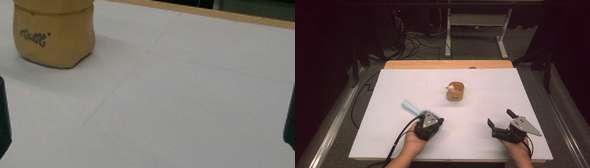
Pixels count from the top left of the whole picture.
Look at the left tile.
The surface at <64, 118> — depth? 21.5 cm
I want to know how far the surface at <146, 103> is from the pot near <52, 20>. 11.3 cm
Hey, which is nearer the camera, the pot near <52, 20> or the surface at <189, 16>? the pot near <52, 20>
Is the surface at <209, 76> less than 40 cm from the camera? yes
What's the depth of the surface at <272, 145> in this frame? 20.6 cm
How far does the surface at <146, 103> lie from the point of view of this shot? 23.9 cm
